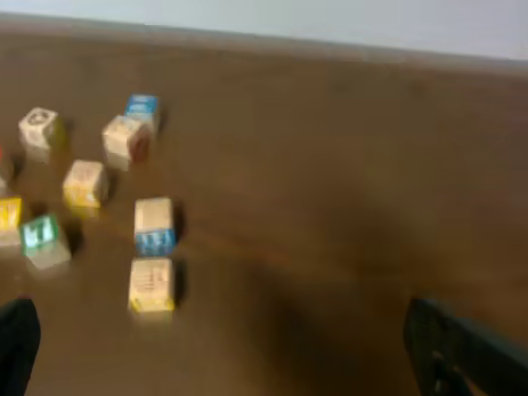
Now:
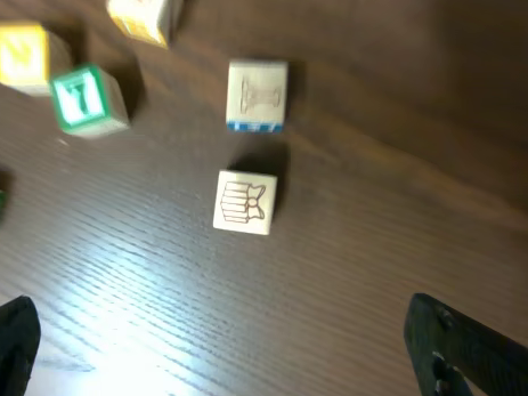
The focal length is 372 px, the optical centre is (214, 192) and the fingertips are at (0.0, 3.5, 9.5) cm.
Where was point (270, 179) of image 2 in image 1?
[167, 260]
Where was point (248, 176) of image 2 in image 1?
[151, 258]
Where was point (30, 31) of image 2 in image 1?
[13, 200]
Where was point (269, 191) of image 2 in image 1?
[167, 266]
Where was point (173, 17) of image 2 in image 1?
[104, 192]
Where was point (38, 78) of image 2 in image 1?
[11, 226]
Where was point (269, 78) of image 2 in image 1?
[160, 204]
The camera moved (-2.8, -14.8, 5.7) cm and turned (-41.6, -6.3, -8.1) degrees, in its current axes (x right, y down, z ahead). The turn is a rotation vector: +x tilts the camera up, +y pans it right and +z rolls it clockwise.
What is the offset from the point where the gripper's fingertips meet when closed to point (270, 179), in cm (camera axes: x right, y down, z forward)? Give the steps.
Same point in image 1: (167, 260)
Lens distortion: small
With the camera's turn undone = (167, 260) rotated by (41.6, 6.3, 8.1) degrees = (217, -38)
Shift in y = -38 − 179 = -217 px
Pixels from centre = -38 − 192 = -230 px
Depth = (focal length × move down − pixels from centre × move ahead) ÷ shift = (372 × (-14.8) − (-230) × 5.7) ÷ (-217) = (-5505.6 − (-1311)) ÷ (-217) = -4194.6 ÷ (-217) = 19.3 cm
Right of the camera = (x − centre x) × depth ÷ focal length = (270 − 214) × 19.3 ÷ 372 = 2.9 cm
Down from the camera = (y − centre y) × depth ÷ focal length = (179 − 192) × 19.3 ÷ 372 = -0.7 cm
Offset = (right, down, depth) − fingertips = (2.9, -0.7, 19.3) − (0.0, 3.5, 9.5) = (2.9, -4.2, 9.8) cm
Between the fingers? no
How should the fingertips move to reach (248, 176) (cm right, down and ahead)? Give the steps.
Same point in image 1: (151, 258)
Lens distortion: small
With the camera's turn undone = (151, 258) rotated by (41.6, 6.3, 8.1) degrees = (200, -43)
Shift in y = -43 − 176 = -219 px
Pixels from centre = -43 − 192 = -235 px
Depth = (focal length × move down − pixels from centre × move ahead) ÷ shift = (372 × (-14.8) − (-235) × 5.7) ÷ (-219) = (-5505.6 − (-1339.5)) ÷ (-219) = -4166.1 ÷ (-219) = 19.0 cm
Right of the camera = (x − centre x) × depth ÷ focal length = (248 − 214) × 19.0 ÷ 372 = 1.7 cm
Down from the camera = (y − centre y) × depth ÷ focal length = (176 − 192) × 19.0 ÷ 372 = -0.8 cm
Offset = (right, down, depth) − fingertips = (1.7, -0.8, 19.0) − (0.0, 3.5, 9.5) = (1.7, -4.3, 9.5) cm
Between the fingers? no
